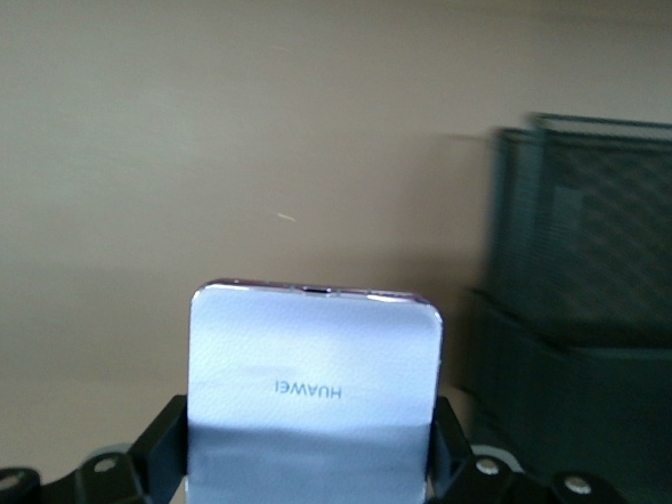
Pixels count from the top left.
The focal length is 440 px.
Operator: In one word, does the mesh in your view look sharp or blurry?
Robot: Blurry
Operator: Give the depth of the phone near (315, 398) relative to the camera.
Robot: About 0.130 metres
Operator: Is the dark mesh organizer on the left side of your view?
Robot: No, the dark mesh organizer is on the right side.
Operator: closest to cam between point (299, 339) and point (166, 107)?
Robot: Point (299, 339)
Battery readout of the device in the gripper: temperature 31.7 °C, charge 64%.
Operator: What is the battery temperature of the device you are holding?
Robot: 31.7 °C
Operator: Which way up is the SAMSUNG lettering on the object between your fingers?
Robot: The lettering doesn't say SAMSUNG; it reads HUAWEI, and it appears upside down.
